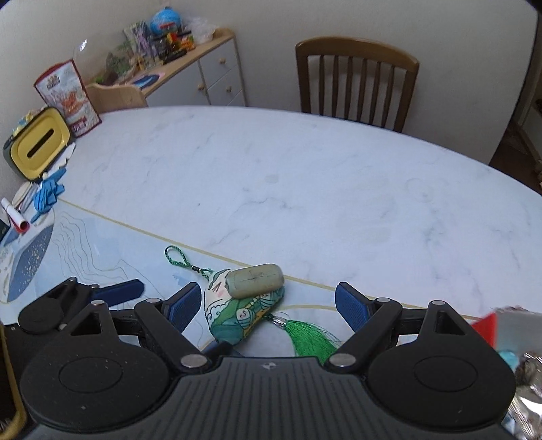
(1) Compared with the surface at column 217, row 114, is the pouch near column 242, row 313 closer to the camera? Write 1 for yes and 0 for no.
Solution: 1
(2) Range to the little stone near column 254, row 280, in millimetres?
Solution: 207 millimetres.
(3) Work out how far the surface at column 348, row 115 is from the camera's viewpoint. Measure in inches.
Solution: Depth: 36.4 inches.
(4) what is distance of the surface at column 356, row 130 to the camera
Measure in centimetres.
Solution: Close to 38.8 centimetres.
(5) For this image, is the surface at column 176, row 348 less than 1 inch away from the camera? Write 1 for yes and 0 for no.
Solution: 0
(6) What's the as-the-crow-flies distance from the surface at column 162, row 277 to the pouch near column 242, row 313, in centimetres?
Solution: I get 12.3 centimetres.
